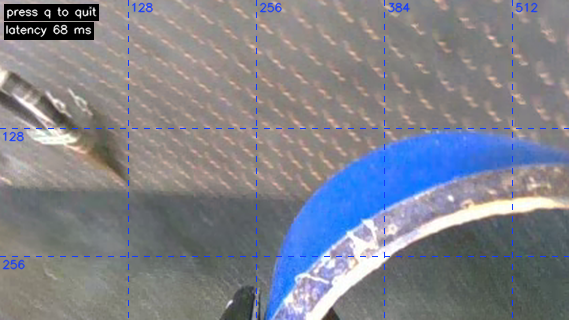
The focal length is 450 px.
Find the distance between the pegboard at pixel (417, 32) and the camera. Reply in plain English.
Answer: From the viewpoint of this photo, the pegboard at pixel (417, 32) is 0.247 metres away.
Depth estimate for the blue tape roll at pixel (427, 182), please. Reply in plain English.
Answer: The camera sees the blue tape roll at pixel (427, 182) at a depth of 0.075 metres.
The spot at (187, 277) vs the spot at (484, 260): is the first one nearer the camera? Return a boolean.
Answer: false
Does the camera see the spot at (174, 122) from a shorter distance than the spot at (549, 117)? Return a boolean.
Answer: false
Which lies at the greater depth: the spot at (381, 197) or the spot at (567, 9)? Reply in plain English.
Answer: In this photo, of the spot at (381, 197) and the spot at (567, 9), the more distant one is the spot at (567, 9).
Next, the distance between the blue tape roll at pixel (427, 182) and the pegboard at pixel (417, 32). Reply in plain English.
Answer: Between the blue tape roll at pixel (427, 182) and the pegboard at pixel (417, 32), the distance is 0.194 metres.
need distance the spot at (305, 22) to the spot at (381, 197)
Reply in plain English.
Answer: The vector from the spot at (305, 22) to the spot at (381, 197) has a length of 0.205 metres.
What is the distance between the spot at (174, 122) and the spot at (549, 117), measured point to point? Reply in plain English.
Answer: In the real scene, the spot at (174, 122) and the spot at (549, 117) are separated by 0.267 metres, point to point.
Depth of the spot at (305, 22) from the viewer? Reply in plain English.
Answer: The spot at (305, 22) appears at a camera distance of 0.263 metres.
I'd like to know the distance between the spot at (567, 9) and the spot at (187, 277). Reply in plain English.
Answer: A straight line from the spot at (567, 9) to the spot at (187, 277) would be 0.310 metres long.
